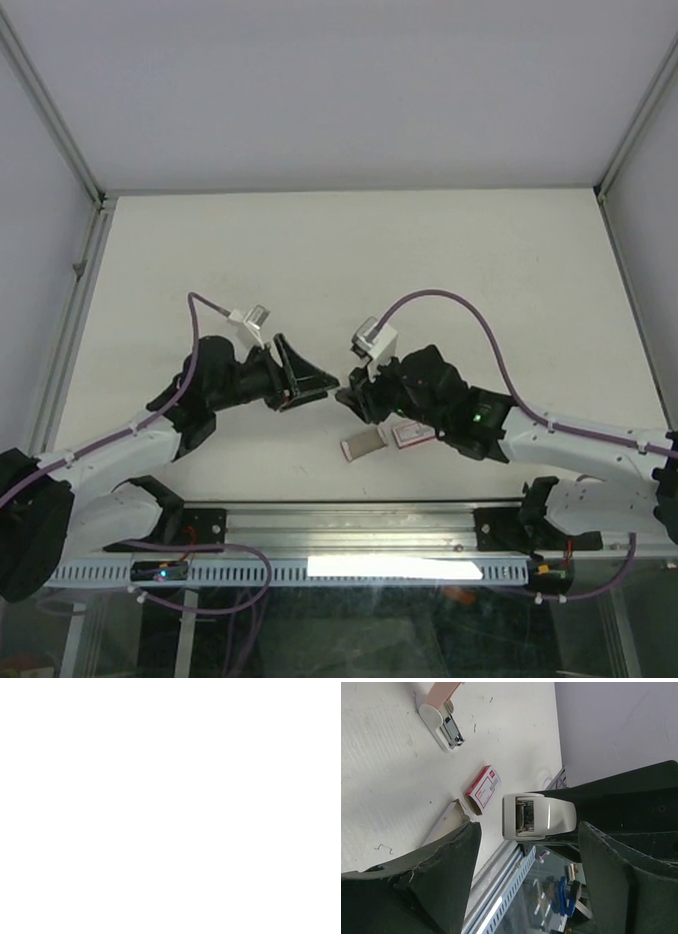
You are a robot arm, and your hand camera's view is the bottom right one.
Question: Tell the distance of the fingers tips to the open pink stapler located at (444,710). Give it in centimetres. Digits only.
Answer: 16.8

